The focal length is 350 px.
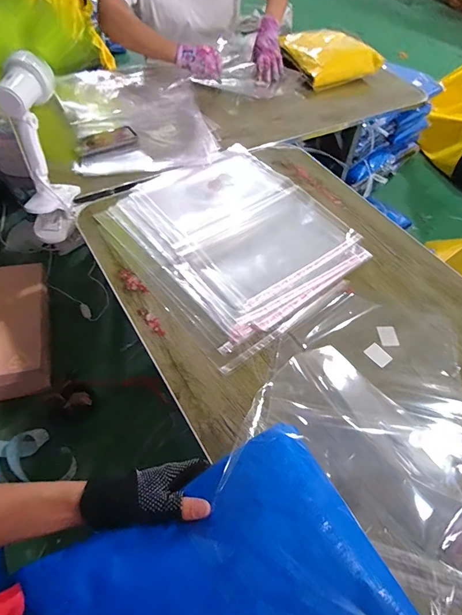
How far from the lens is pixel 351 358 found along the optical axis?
560 millimetres

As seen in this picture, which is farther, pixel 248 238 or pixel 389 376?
pixel 248 238

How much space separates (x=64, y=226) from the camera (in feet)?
2.481

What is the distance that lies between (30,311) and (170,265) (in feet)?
1.852

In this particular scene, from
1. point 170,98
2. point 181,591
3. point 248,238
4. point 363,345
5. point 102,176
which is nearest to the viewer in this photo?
point 181,591

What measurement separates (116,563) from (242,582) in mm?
125

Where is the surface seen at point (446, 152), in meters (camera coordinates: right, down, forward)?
(1.031, -0.741, 1.663)

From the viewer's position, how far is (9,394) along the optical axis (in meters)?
0.943

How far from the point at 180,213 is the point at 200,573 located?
0.628m

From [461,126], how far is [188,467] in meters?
1.907

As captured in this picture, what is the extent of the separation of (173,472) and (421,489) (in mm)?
299

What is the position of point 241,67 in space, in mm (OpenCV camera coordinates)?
(35, -793, 1181)

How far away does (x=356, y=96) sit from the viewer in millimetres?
1115

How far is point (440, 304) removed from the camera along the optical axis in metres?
0.629

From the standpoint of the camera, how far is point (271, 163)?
0.889m

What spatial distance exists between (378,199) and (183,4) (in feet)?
3.287

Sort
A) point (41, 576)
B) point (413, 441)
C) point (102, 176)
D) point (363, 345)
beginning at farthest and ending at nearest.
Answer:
point (102, 176) → point (363, 345) → point (413, 441) → point (41, 576)

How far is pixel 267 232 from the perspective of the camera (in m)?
0.722

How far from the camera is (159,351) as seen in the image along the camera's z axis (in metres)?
0.554

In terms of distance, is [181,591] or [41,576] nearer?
[181,591]

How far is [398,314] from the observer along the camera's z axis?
61.0 centimetres

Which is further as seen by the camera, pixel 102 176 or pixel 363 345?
pixel 102 176

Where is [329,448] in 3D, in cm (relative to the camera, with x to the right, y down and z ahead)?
(13.7, 19.6, 46.9)
